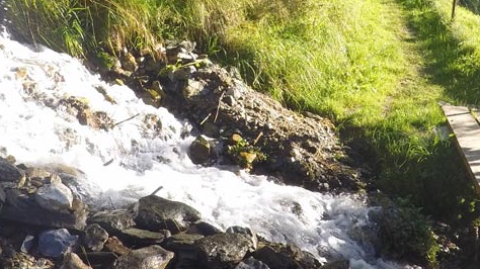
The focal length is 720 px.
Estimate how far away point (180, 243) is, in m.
4.371
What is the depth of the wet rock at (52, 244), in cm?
402.3
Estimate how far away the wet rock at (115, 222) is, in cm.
444.9
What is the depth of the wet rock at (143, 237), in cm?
433.2
